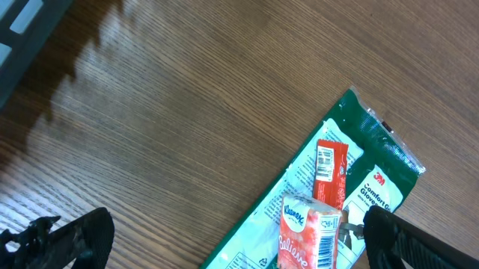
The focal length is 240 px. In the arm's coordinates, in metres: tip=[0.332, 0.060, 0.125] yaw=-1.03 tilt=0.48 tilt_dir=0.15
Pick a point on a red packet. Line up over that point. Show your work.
Red packet: pixel (331, 161)
Spot straight below the gripper: (209, 168)
Gap right in the image ≈ 0.115 m
Gap up in the image ≈ 0.008 m
Image right, in the arm's axes = (cos(yaw), sin(yaw)) = (cos(-1.03), sin(-1.03)) = (0.515, -0.857)
Image up, in the arm's axes = (-sin(yaw), cos(yaw)) = (0.857, 0.515)
Move = gap right × image right + gap up × image up = 0.115 × (0.515, -0.857) + 0.008 × (0.857, 0.515) = (0.066, -0.094) m
Goal = tip + move = (0.332, 0.060) + (0.066, -0.094) = (0.398, -0.034) m
Distance to move = √(0.066² + (-0.094)²) = 0.115 m
Lined up before the move (within 0.02 m)? 0.115 ≥ 0.02, so no
